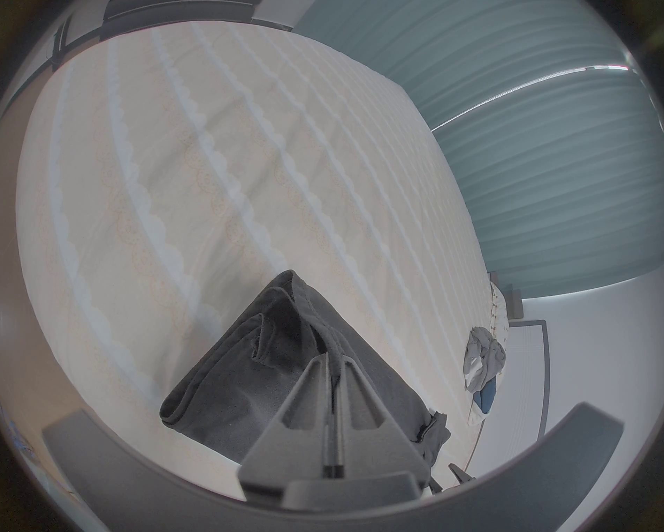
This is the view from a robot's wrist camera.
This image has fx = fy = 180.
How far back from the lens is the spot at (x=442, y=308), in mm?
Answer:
Roughly 389 mm from the viewpoint.
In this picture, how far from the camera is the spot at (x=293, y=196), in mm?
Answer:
Somewhere near 189 mm.
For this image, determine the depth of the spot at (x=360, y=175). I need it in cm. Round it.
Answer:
27 cm.
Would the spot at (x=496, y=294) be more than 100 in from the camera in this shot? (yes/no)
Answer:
no
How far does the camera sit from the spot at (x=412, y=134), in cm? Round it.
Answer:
Around 53 cm.
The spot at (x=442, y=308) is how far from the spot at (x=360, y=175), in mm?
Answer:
About 350 mm.
